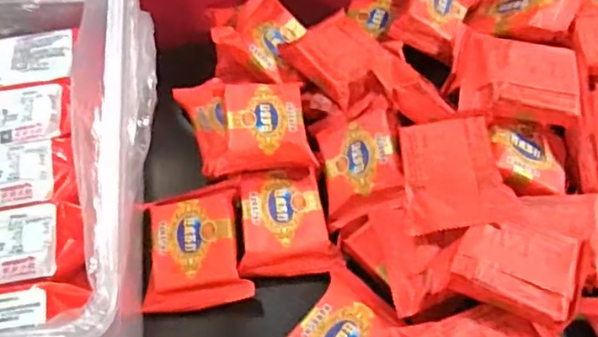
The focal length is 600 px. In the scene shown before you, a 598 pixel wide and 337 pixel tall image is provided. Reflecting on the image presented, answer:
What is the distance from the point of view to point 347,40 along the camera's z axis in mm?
468

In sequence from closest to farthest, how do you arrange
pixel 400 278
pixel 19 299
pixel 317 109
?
pixel 19 299
pixel 400 278
pixel 317 109

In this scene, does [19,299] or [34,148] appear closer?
[19,299]

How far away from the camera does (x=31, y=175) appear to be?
15.15 inches

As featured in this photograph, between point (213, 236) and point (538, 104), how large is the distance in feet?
0.780

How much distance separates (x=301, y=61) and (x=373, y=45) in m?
0.057

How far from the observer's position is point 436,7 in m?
0.505

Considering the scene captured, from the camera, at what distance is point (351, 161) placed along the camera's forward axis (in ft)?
1.388

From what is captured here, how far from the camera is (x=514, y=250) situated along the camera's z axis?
352 millimetres

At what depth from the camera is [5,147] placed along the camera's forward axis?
1.308 ft

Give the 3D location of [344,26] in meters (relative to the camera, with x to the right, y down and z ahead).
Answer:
(0.036, -0.112, 0.477)

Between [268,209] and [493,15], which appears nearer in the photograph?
[268,209]

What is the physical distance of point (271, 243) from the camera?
15.83 inches

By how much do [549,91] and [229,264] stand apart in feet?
0.808

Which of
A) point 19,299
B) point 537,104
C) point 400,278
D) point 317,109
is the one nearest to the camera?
point 19,299

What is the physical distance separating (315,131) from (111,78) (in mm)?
181

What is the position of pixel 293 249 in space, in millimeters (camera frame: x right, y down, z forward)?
(-4, 54, 400)

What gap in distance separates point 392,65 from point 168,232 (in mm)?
198

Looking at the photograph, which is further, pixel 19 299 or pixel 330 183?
pixel 330 183

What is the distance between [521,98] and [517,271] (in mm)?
127

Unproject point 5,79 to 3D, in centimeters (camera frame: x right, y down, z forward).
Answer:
(-21.2, -6.4, 43.5)

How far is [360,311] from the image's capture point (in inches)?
14.66

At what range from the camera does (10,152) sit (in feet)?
1.283
